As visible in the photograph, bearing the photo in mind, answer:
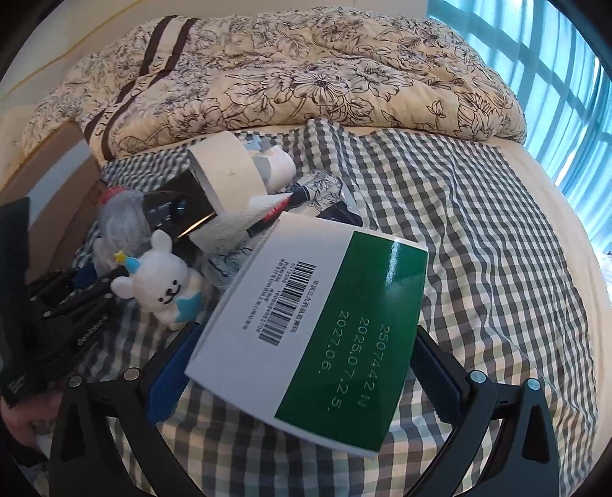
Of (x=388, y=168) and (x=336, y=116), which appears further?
(x=336, y=116)

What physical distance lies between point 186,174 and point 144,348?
15.0 centimetres

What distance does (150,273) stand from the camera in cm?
12.6

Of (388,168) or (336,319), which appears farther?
(388,168)

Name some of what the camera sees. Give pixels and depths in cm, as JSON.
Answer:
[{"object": "green-and-white medicine box", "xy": [306, 328], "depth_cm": 8.2}, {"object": "floral quilt", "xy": [306, 77], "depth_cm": 30.0}, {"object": "checked sheet", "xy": [477, 229], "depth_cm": 20.2}, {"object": "white plush bear", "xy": [160, 287], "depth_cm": 13.0}]

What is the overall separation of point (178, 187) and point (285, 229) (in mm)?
124

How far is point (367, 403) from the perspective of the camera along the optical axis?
0.066m

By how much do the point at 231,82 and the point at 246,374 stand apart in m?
0.433

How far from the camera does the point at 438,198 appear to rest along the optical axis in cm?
21.6

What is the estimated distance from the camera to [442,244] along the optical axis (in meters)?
0.190

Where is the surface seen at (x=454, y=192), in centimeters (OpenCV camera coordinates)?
(17.2, -7.4, 22.7)

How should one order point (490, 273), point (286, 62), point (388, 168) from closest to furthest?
point (490, 273) → point (388, 168) → point (286, 62)

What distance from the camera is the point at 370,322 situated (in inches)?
3.20

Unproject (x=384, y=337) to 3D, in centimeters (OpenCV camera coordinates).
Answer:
(2.8, 2.9, 7.8)

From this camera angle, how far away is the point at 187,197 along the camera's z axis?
0.164m

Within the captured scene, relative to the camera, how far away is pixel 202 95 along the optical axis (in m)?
0.309

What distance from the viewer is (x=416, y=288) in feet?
0.286

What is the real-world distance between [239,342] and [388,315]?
0.183 ft
